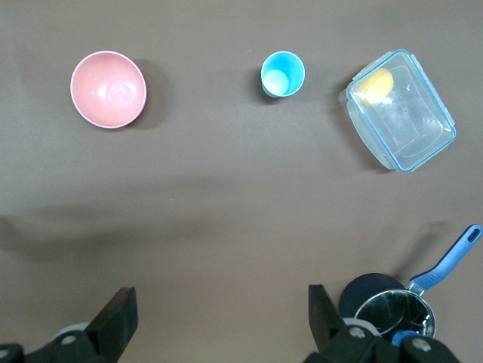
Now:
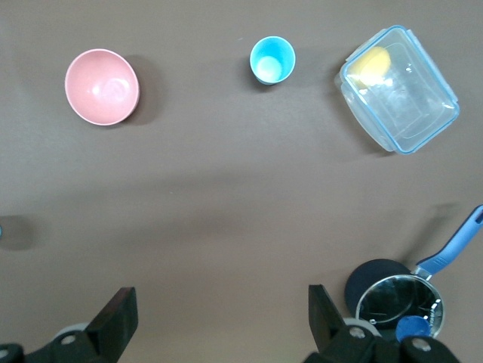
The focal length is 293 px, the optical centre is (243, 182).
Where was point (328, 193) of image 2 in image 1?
[327, 206]
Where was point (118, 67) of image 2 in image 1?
[126, 70]
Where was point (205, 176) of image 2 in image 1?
[207, 184]
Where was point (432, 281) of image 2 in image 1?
[425, 297]
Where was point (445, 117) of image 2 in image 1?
[443, 139]
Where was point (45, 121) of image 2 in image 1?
[45, 120]
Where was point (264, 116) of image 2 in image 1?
[269, 128]
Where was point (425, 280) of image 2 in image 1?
[418, 296]
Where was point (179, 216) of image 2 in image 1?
[178, 223]
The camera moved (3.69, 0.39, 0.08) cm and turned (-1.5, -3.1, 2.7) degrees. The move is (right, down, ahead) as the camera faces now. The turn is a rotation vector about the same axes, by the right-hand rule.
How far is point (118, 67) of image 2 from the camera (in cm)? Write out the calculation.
In image 1: (126, 70)
Lens distortion: small
Without the rotation = (126, 70) rotated by (1.5, 3.1, -2.7) degrees = (138, 69)
Disparity in x = 138 - 118 = 20 px
Pixels from centre = 138 - 243 = -105 px
Depth = (focal length · move right - pixels from centre · move ahead) / disparity = (293 · 3.69 - (-105) · 0.08) / 20 = (1081.17 - (-8.4)) / 20 = 1089.57 / 20 = 54.5 cm
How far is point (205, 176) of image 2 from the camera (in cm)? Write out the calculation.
In image 1: (207, 184)
Lens distortion: small
Without the rotation = (207, 184) rotated by (1.5, 3.1, -2.7) degrees = (223, 178)
Disparity in x = 223 - 205 = 18 px
Pixels from centre = 223 - 243 = -20 px
Depth = (focal length · move right - pixels from centre · move ahead) / disparity = (293 · 3.69 - (-20) · 0.08) / 18 = (1081.17 - (-1.6)) / 18 = 1082.77 / 18 = 60.2 cm
